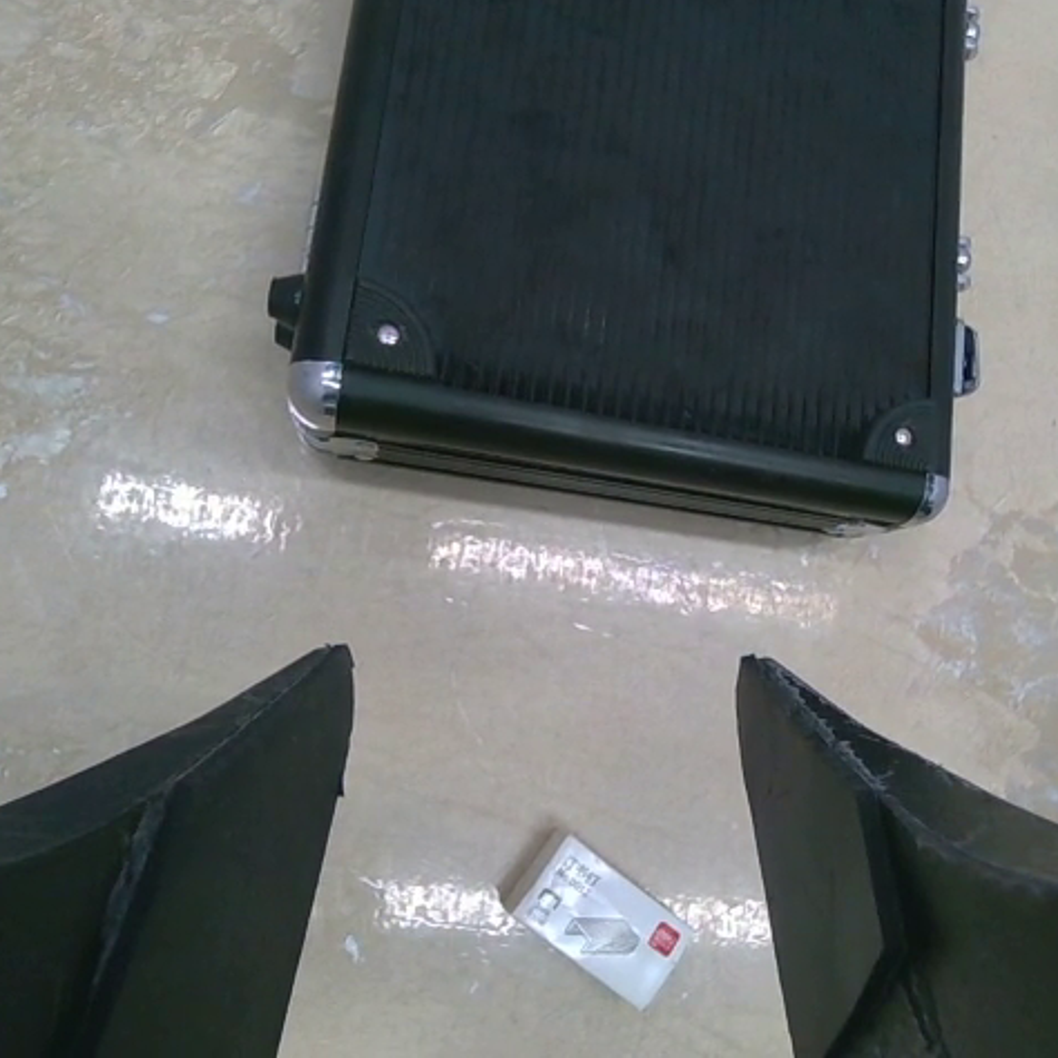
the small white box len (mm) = 55
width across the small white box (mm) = 30
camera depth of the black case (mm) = 256
